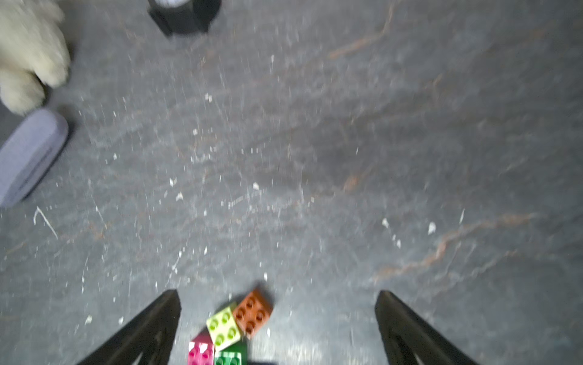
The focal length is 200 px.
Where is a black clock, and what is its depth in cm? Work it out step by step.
Position in the image: (181, 17)
Edges: (152, 18), (213, 18)
Size in the image = 213 - 152 = 61 px
Actual size ≈ 8.9 cm
Depth = focal length · actual size / size in the image = 200 · 8.9 / 61 = 29.2 cm
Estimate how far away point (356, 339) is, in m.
0.221
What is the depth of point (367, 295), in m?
0.227
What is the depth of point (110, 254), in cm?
29.1
